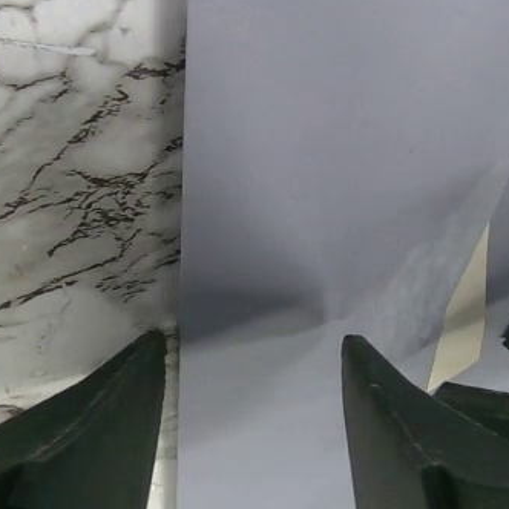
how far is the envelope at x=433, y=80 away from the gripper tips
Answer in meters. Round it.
0.08 m

